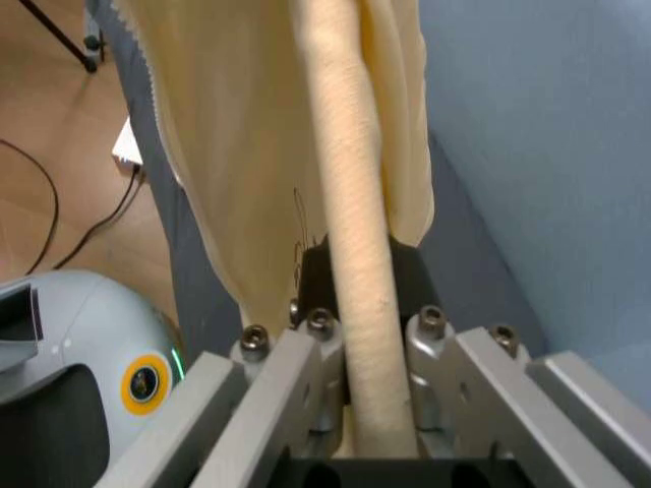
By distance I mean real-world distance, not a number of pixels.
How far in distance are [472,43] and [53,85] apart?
131.7 centimetres

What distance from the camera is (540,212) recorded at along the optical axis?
0.623 m

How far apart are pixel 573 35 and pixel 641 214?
22.9 cm

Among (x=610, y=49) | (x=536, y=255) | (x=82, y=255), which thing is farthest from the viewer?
(x=82, y=255)

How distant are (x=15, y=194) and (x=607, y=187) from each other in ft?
4.882

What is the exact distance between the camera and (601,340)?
58.0 cm

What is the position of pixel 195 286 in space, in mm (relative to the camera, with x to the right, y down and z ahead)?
(-210, 52, 549)

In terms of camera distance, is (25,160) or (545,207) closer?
(545,207)

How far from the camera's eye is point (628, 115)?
1.564 ft

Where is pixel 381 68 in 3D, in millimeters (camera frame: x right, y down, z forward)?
(21, -46, 114)

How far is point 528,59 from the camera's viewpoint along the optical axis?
1.874 feet

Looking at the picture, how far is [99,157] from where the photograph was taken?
1.078m

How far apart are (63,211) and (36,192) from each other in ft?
0.328

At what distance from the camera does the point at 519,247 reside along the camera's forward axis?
680 mm

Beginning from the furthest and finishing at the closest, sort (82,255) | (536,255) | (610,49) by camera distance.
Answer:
1. (82,255)
2. (536,255)
3. (610,49)

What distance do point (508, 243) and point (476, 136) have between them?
184 millimetres

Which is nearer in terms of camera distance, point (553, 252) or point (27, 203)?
point (553, 252)

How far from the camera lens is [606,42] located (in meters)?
0.478

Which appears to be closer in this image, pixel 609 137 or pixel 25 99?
pixel 609 137

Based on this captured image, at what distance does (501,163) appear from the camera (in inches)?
26.17

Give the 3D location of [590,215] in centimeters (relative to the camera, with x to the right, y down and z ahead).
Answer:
(45.4, -3.7, 55.0)

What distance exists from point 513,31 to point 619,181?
25.5 cm

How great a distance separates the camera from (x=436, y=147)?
0.781 metres
